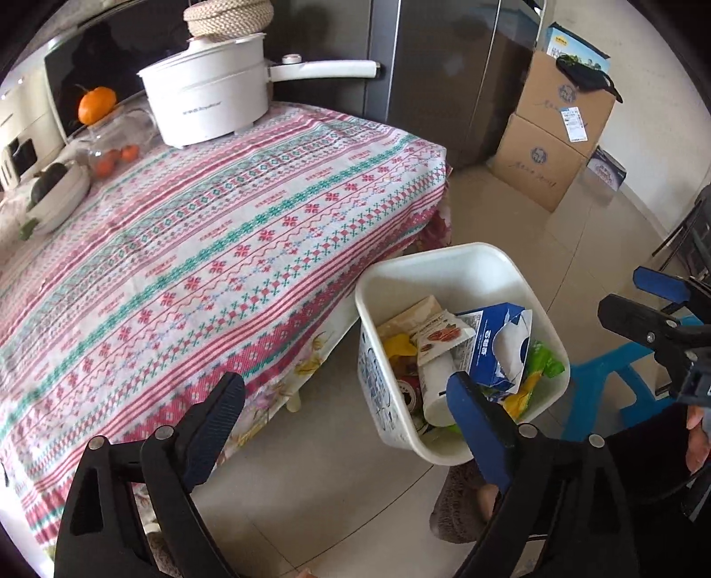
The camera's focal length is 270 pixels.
The point at (261, 491) appears at a camera distance of 35.2 cm.
Of the point at (319, 497) and the point at (217, 345), nearest the camera position is the point at (217, 345).
In camera coordinates, the point at (391, 381) has a depth of 22.0 cm.
